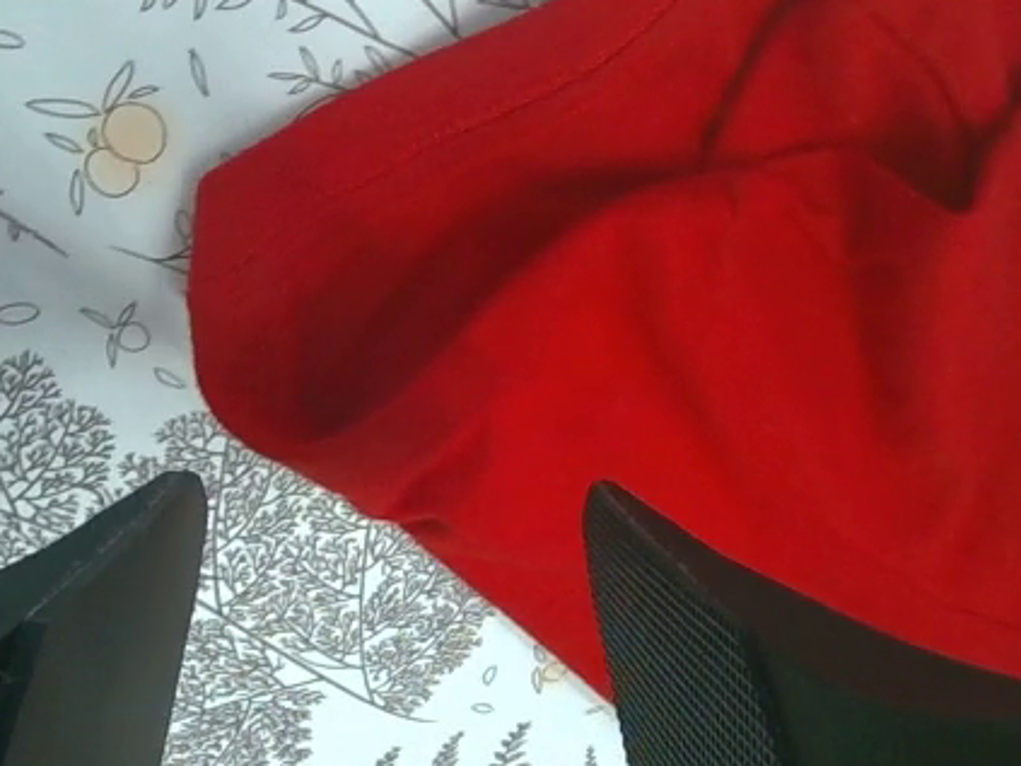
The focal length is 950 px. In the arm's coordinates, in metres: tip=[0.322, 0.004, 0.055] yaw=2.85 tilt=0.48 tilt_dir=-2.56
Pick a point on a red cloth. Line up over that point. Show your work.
Red cloth: at (785, 235)
Spot straight below the gripper: (337, 409)
Error right in the image: about 0.093 m
Error up in the image: about 0.023 m
Image right, in the arm's axes = (cos(yaw), sin(yaw)) = (cos(2.85), sin(2.85)) = (-0.958, 0.287)
Image up, in the arm's axes = (-sin(yaw), cos(yaw)) = (-0.287, -0.958)
Move = error right * image right + error up * image up = 0.093 * (-0.958, 0.287) + 0.023 * (-0.287, -0.958) = (-0.096, 0.005) m
Target = tip + move = (0.322, 0.004) + (-0.096, 0.005) = (0.226, 0.009) m
Length of the move = sqrt((-0.096)^2 + 0.005^2) = 0.096 m
Already lined up (within 0.02 m)? 0.096 >= 0.02, so no
